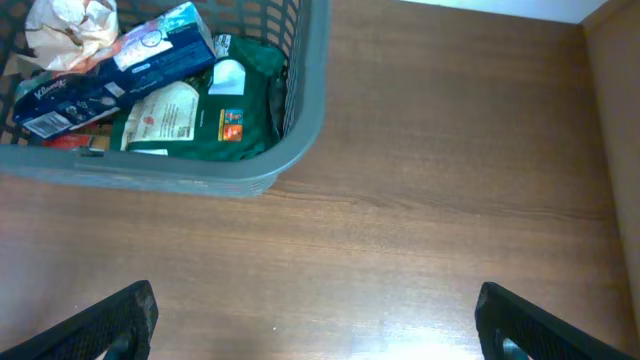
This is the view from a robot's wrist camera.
- Checking: how far is the green pouch from my camera right now?
1: 150.1 centimetres
2: 78.1 centimetres
3: 40.6 centimetres
4: 21.1 centimetres
- 3: 40.6 centimetres
- Should the TCP slide left or right to align with the green pouch?
1: right
2: left
- 2: left
